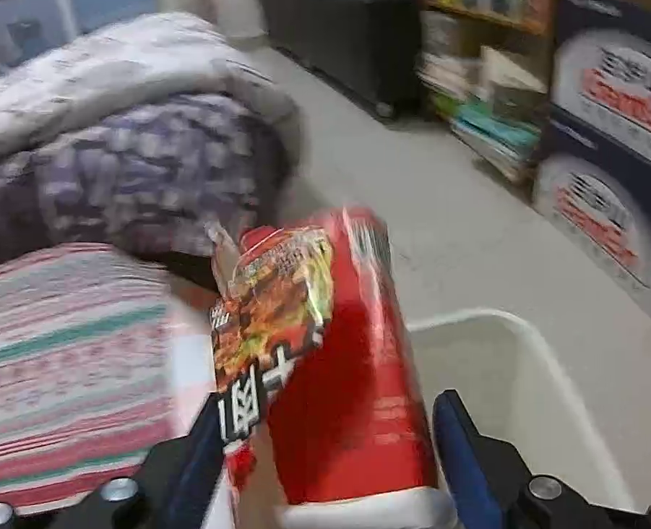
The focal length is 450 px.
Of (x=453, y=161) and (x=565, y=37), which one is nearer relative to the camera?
(x=565, y=37)

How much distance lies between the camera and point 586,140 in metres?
0.65

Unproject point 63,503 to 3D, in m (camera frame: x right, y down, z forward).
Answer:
(-0.180, 0.158, 0.231)

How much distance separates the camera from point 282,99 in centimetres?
66.0

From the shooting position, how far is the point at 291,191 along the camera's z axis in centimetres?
101.4

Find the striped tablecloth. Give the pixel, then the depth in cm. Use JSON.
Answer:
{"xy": [3, 335], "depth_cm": 35.7}

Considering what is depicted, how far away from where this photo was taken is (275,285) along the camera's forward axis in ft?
0.35

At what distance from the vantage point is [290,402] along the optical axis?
0.10 metres

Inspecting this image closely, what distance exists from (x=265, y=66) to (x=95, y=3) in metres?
1.13

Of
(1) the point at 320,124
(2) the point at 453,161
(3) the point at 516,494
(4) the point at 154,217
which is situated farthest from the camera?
(1) the point at 320,124

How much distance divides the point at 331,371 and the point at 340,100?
58.08 inches

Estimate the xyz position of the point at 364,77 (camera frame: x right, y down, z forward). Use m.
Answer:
(0.109, -0.537, 1.195)

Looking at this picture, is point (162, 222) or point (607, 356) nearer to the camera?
point (162, 222)

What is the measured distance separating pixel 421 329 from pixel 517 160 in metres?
0.65

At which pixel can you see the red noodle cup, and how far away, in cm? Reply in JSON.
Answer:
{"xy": [342, 371], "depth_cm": 9.7}

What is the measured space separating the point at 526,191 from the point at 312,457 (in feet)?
3.16

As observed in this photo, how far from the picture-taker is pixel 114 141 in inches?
19.65

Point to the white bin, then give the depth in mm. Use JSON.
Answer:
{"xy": [552, 364], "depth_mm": 276}

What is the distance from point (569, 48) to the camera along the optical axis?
61.8 cm

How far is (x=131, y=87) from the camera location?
1.754 ft
